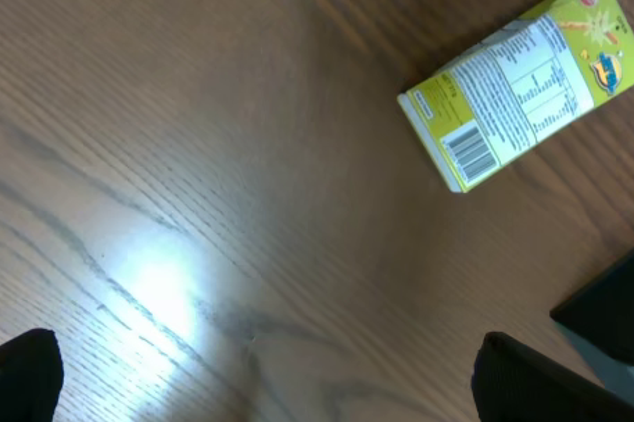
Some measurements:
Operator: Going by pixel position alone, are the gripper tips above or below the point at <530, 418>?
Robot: Above.
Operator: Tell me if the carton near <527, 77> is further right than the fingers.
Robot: Yes.
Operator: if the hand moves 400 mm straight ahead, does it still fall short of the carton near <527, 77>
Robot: No.
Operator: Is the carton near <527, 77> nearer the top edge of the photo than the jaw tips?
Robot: Yes.
